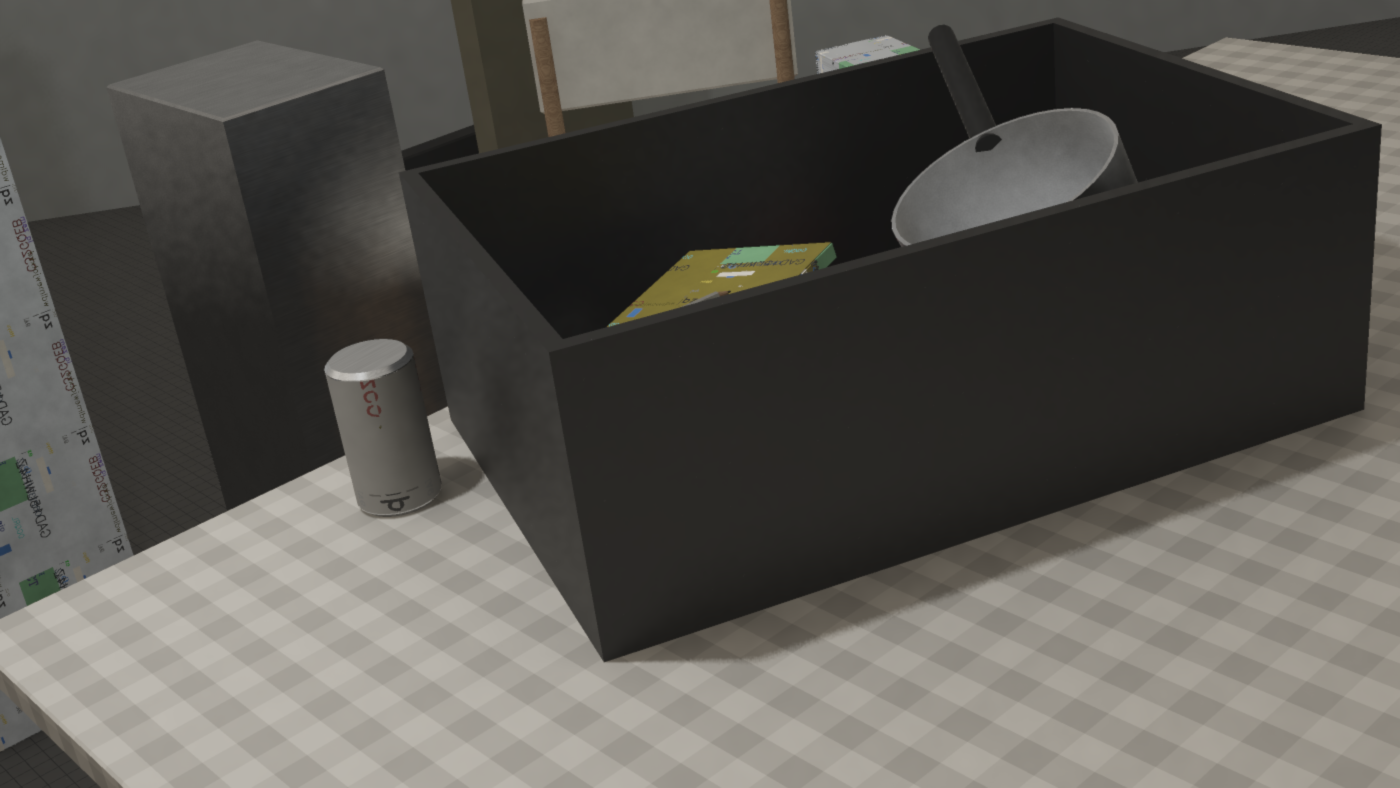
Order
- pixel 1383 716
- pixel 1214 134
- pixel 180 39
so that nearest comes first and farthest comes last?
pixel 1383 716
pixel 1214 134
pixel 180 39

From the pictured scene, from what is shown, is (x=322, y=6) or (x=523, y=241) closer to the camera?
(x=523, y=241)

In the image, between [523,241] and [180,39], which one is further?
[180,39]

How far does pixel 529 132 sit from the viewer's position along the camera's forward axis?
11.032ft

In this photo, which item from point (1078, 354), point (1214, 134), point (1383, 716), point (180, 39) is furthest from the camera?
point (180, 39)

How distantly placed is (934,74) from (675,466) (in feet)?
1.847

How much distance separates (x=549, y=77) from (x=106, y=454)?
1295 mm

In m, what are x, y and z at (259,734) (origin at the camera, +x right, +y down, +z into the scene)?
(-0.275, 0.212, 1.045)

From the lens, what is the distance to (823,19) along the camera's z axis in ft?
15.437

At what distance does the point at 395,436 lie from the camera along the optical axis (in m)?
1.242

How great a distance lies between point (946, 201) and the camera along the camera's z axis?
1265 mm

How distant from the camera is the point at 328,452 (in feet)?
8.484

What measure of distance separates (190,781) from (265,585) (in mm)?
217

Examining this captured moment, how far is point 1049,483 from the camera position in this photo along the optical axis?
1153 millimetres

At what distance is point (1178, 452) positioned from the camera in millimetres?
1187

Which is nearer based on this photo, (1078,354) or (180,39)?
(1078,354)

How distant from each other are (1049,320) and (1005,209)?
0.206 meters

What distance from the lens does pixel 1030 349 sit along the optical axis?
110.3cm

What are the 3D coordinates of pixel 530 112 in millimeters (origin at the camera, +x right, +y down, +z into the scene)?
(-339, -563, 3352)

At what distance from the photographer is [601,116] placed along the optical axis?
11.410 feet

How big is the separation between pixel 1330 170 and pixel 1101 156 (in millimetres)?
159

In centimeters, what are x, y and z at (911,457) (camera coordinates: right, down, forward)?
(13.9, 4.2, 110.0)

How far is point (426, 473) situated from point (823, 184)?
432 mm
